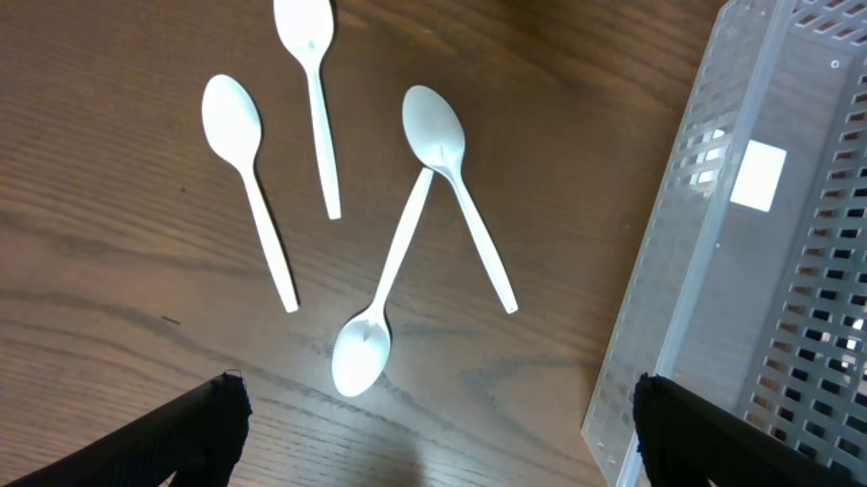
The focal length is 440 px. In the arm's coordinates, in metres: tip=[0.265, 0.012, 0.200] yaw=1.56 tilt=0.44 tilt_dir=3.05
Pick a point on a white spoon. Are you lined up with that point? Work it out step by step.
White spoon: at (230, 115)
Spot straight below the gripper: (423, 286)
Error right in the picture ≈ -0.130 m
Error up in the picture ≈ 0.114 m
Picture right, in the arm's axes = (cos(yaw), sin(yaw)) = (cos(1.56), sin(1.56)) = (0.011, 1.000)
Picture up, in the arm's axes = (-sin(yaw), cos(yaw)) = (-1.000, 0.011)
Move = error right × picture right + error up × picture up = -0.130 × (0.011, 1.000) + 0.114 × (-1.000, 0.011) = (-0.115, -0.129) m
New position = tip + move = (0.265, 0.012) + (-0.115, -0.129) = (0.150, -0.117) m
Length of the move = √((-0.115)² + (-0.129)²) = 0.173 m
Lined up (within 0.02 m)? 0.173 ≥ 0.02, so no
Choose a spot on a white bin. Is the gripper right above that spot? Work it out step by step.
White bin: at (741, 317)
Spot straight below the gripper: (423, 286)
Error right in the picture ≈ 0.226 m
Error up in the picture ≈ -0.021 m
Picture right, in the arm's axes = (cos(yaw), sin(yaw)) = (cos(1.56), sin(1.56)) = (0.011, 1.000)
Picture up, in the arm's axes = (-sin(yaw), cos(yaw)) = (-1.000, 0.011)
Move = error right × picture right + error up × picture up = 0.226 × (0.011, 1.000) + (-0.021) × (-1.000, 0.011) = (0.023, 0.226) m
New position = tip + move = (0.265, 0.012) + (0.023, 0.226) = (0.288, 0.238) m
Length of the move = √(0.023² + 0.226²) = 0.227 m
Lined up (within 0.02 m)? 0.227 ≥ 0.02, so no
